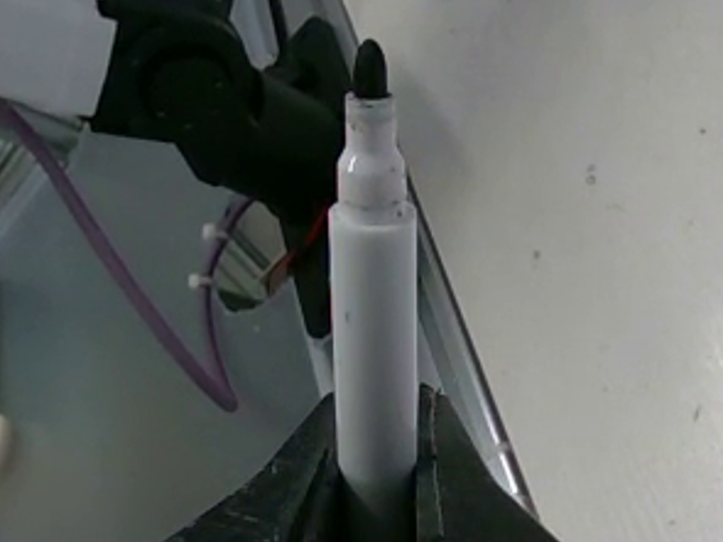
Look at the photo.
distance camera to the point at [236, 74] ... 44.4 cm
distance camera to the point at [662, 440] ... 33.7 cm
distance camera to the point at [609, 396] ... 36.0 cm
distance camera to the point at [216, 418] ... 54.8 cm
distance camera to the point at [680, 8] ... 38.8 cm
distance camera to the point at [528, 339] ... 39.8 cm
